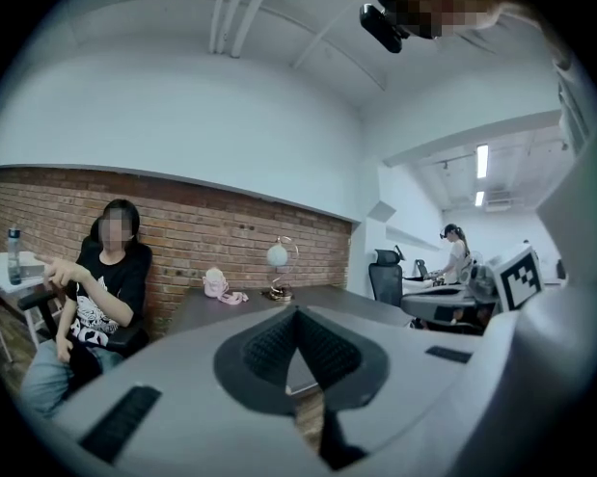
> I'd like the distance from the camera to point 344,267.
1) 84.8 centimeters
2) 147.8 centimeters
2
> Compute the depth difference, point 325,283 minus point 423,314.
1) 250.0 centimeters
2) 57.6 centimeters
3) 120.1 centimeters
3
> Which is closer to the camera if you compare point 433,202 and point 236,225?
1) point 433,202
2) point 236,225
2
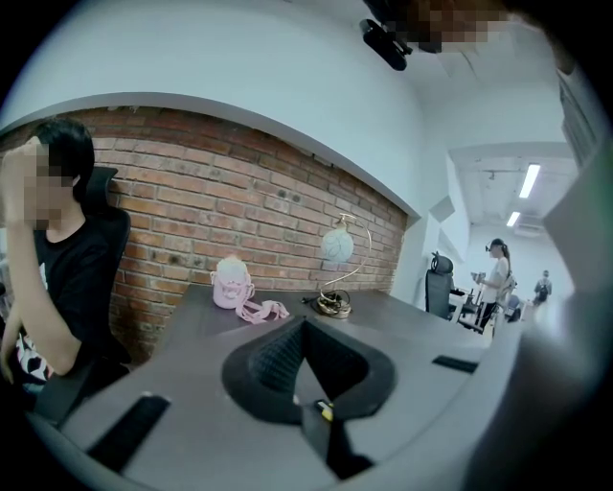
> I'd like the distance from the camera to point 306,234.
1) 317.4 centimeters
2) 147.7 centimeters
3) 32.0 centimeters
4) 68.8 centimeters
4
> Compute the depth difference, point 435,223 minus point 182,302.
1) 33.0 centimeters
2) 70.8 centimeters
2
> Which is closer to the camera if you compare point 421,209 and point 197,148?
1) point 421,209
2) point 197,148
2
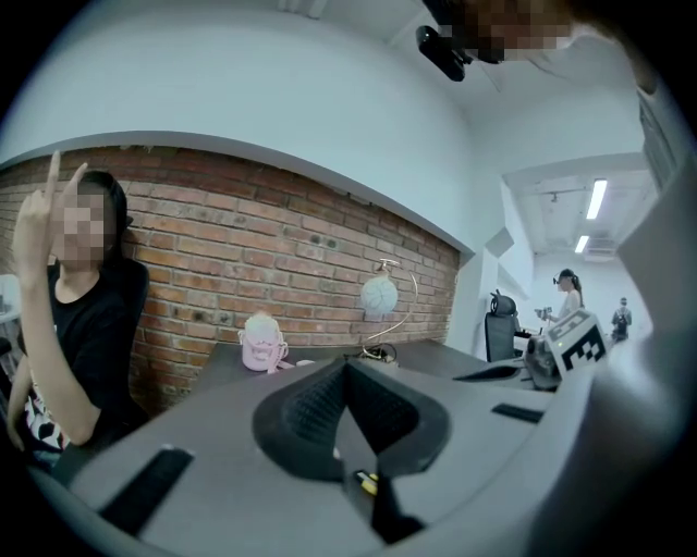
> I'd like the distance from the camera to point 280,236.
1) 56.4 centimeters
2) 100.3 centimeters
3) 178.2 centimeters
4) 31.7 centimeters
1
> Compute the depth difference, point 487,260 minus point 369,300.
1) 91.4 centimeters
2) 171.8 centimeters
3) 323.0 centimeters
4) 48.6 centimeters
4
> Which is closer to the camera if you compare point 405,157 and point 272,141?
1) point 272,141
2) point 405,157
1
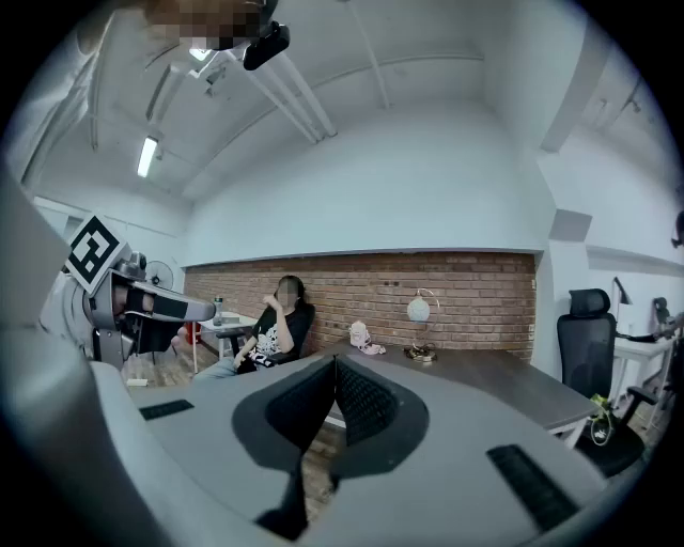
> I'd like the distance from the camera to point 358,212.
1) 81.3 centimeters
2) 116.8 centimeters
2
> Compute the depth difference, point 348,143 minus point 431,267.
1) 18.4 centimeters
2) 70.7 centimeters
3) 45.2 centimeters
4) 28.9 centimeters
4
> Which is closer to the camera if you compare point 418,218 and point 283,216?
1) point 418,218
2) point 283,216
1
